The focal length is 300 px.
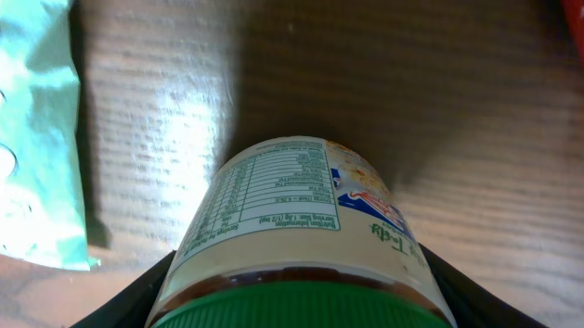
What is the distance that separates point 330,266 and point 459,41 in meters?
0.08

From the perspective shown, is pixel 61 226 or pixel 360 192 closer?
pixel 360 192

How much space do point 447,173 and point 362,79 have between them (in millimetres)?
48

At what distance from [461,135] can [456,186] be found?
0.067 feet

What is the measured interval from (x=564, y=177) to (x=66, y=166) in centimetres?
17.0

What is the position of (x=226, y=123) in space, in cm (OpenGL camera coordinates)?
(-2.2, 1.3, -10.0)

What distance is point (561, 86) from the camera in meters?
0.09

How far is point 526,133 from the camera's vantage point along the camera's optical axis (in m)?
0.10

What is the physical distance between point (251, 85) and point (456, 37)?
0.203ft

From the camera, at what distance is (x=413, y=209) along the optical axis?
116 millimetres

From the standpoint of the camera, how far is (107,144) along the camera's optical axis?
104 millimetres

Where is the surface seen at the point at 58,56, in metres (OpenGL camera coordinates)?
(-0.062, 0.028, -0.078)

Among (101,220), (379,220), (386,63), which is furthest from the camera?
(101,220)

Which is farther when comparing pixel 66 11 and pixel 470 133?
pixel 470 133

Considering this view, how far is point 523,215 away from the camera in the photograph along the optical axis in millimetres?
116

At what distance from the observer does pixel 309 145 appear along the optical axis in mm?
91

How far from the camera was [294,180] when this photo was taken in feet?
0.25

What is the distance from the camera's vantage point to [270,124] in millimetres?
100

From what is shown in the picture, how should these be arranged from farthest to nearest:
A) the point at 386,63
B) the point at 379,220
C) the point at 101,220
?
the point at 101,220
the point at 386,63
the point at 379,220

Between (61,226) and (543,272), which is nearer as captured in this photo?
(61,226)

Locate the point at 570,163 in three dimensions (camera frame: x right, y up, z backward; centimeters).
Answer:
(9.7, 0.0, -10.5)

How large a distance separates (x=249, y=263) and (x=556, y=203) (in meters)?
0.12

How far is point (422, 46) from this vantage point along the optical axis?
88mm
